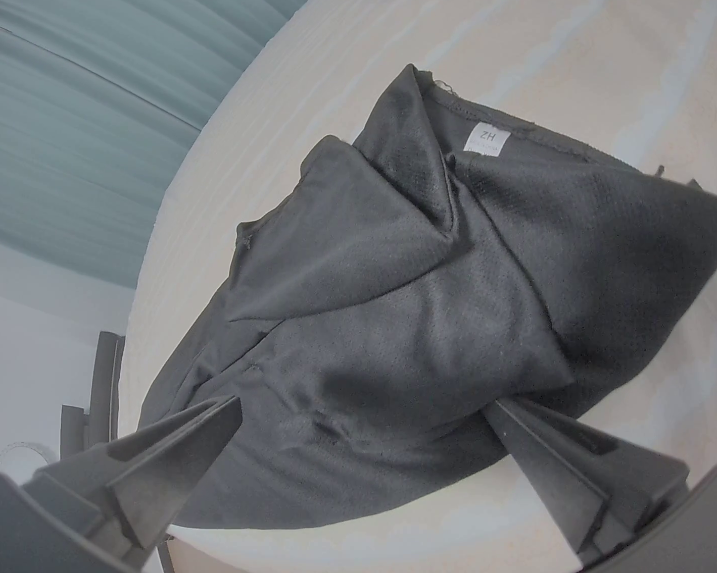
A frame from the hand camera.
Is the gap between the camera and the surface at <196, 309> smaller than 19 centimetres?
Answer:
no
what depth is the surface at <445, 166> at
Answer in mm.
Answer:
109
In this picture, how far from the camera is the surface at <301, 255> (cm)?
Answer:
16.8
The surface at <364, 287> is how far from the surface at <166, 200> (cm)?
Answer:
136.8
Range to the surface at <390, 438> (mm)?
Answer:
101
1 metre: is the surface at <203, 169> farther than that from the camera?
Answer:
no
